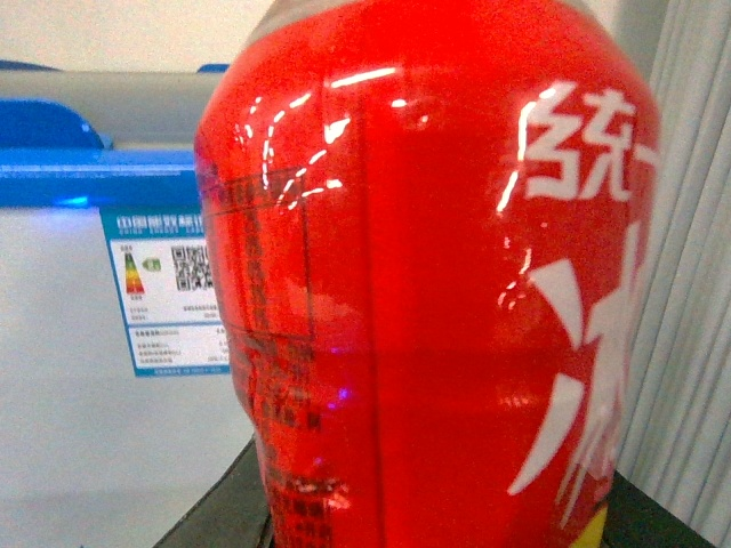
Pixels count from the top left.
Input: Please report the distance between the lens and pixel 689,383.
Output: About 576 millimeters
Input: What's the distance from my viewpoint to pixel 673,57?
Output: About 555 millimeters
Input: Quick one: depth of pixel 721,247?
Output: About 505 millimeters
